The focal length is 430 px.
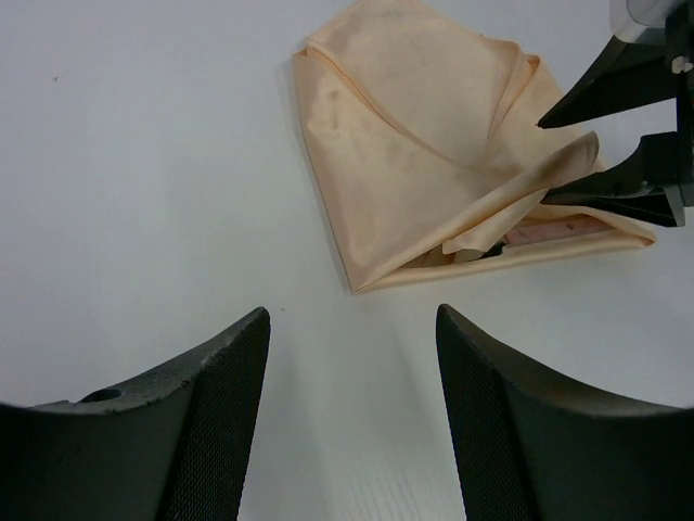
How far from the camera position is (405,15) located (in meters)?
0.425

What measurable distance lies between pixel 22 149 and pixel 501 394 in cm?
30.8

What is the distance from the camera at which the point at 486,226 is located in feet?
0.860

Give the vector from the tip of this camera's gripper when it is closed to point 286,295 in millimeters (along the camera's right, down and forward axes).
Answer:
(-37, 1, 102)

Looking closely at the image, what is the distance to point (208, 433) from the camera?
9.0cm

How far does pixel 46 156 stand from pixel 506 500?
0.305 metres

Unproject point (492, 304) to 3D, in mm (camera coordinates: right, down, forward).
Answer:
(93, 28, 281)

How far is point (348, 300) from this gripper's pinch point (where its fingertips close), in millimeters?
110

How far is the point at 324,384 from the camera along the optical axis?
232mm

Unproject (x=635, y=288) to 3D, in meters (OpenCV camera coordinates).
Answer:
(0.214, 0.019, 0.318)

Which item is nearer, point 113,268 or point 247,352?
point 247,352

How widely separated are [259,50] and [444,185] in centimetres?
19.2

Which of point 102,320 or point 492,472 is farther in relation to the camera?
point 102,320

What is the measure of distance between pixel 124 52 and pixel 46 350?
0.759ft

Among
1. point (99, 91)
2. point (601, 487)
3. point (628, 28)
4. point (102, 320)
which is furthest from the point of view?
point (99, 91)

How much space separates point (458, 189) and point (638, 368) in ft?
0.570

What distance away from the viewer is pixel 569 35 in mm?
489

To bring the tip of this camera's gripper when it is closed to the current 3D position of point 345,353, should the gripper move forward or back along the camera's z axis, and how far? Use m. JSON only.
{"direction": "forward", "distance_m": 0.093}

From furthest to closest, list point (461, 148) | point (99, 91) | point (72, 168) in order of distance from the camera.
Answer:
point (461, 148) > point (99, 91) > point (72, 168)

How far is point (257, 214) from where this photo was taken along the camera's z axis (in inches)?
10.81

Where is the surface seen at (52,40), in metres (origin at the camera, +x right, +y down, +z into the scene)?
(-0.220, -0.162, 0.309)

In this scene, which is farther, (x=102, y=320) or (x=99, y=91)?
(x=99, y=91)

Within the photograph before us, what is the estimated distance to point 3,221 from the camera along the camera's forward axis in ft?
0.771

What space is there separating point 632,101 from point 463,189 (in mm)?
118

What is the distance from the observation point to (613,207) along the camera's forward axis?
25.0 centimetres

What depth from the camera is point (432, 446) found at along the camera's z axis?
8.98 inches

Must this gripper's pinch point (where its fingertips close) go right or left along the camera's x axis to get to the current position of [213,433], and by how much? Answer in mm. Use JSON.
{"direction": "left", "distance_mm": 29}
